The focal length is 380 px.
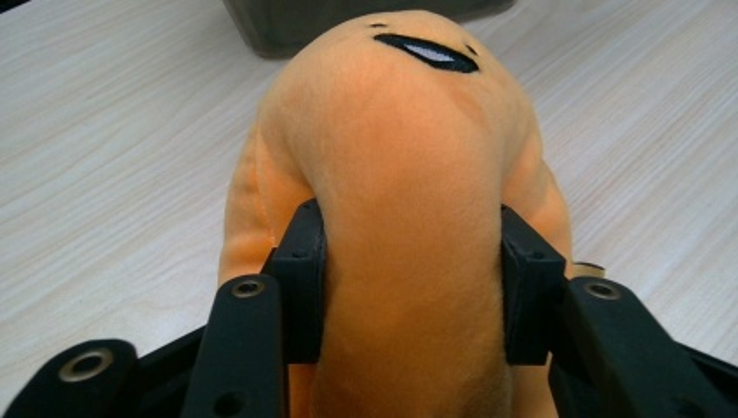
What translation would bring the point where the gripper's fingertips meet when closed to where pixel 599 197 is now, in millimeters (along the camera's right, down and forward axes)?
(104, -13, 71)

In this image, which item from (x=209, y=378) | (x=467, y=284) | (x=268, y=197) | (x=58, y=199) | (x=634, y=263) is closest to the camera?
(x=209, y=378)

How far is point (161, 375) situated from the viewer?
2.57 inches

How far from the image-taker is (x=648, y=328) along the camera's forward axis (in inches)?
2.35

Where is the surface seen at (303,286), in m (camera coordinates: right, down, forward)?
(-0.013, 0.015, 0.075)

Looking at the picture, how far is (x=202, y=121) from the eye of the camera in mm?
240

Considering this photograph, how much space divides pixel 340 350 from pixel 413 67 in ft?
0.209

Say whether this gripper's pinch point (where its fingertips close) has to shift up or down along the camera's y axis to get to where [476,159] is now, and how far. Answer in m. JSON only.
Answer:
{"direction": "up", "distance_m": 0.018}

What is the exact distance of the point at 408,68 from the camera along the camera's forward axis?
84 millimetres

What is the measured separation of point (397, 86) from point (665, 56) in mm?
237

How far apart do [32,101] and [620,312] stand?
0.363 meters

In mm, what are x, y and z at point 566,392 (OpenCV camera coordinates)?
(37, 34, 70)

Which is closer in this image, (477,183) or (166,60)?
(477,183)

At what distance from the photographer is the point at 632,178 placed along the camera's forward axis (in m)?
0.188

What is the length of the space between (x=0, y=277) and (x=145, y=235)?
0.077 m

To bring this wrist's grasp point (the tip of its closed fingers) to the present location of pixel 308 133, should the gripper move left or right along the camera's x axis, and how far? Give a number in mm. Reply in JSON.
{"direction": "left", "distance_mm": 23}

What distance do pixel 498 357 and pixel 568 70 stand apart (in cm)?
21.2

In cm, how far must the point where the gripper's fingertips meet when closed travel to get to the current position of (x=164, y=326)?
13.0

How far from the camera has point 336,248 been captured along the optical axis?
0.263ft

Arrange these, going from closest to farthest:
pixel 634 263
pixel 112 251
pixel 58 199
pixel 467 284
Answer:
pixel 467 284 < pixel 634 263 < pixel 112 251 < pixel 58 199

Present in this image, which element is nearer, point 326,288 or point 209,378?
point 209,378

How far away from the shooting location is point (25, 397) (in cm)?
5.1

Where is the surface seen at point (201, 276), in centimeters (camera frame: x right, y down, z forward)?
(-8.3, 3.3, 18.6)

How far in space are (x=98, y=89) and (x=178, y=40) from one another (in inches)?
2.65

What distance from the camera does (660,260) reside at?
0.547 feet

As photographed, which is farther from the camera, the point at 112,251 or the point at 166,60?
the point at 166,60

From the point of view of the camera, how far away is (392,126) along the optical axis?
7.8 centimetres
